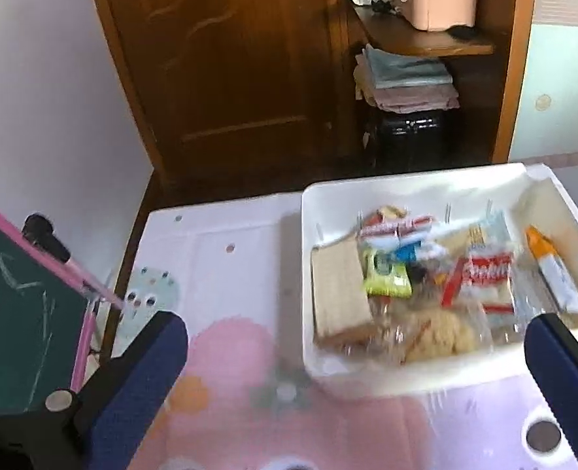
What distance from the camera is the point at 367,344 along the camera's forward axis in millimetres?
363

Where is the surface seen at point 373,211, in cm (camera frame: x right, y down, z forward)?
(10.7, -3.0, 50.2)

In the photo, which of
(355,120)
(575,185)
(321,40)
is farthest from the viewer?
(355,120)

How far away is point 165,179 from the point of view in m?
1.791

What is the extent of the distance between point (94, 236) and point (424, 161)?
3.746 feet

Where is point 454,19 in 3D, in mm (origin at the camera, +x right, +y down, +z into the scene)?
(409, -551, 858)

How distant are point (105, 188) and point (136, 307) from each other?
0.979 meters

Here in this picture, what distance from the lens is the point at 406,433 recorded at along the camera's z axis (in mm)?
348

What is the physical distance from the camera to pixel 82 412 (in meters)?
0.072

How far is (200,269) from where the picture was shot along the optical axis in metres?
0.539

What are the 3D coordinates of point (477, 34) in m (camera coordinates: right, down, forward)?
(0.465, -0.507, 0.842)

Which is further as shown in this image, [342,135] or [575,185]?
[342,135]

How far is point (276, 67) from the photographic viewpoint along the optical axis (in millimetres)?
1444

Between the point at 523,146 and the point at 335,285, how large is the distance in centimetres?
87.3

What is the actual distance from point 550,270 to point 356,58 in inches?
46.55

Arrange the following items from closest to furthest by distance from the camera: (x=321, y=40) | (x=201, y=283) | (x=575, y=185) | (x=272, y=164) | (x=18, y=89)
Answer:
(x=201, y=283), (x=18, y=89), (x=575, y=185), (x=321, y=40), (x=272, y=164)

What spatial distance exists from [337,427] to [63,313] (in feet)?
1.688

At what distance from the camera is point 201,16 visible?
1289mm

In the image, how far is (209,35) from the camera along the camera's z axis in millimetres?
1348

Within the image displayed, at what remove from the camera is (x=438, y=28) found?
0.880 m

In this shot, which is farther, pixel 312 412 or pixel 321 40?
pixel 321 40

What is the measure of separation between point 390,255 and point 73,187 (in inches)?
43.07

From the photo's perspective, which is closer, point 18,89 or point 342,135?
point 18,89
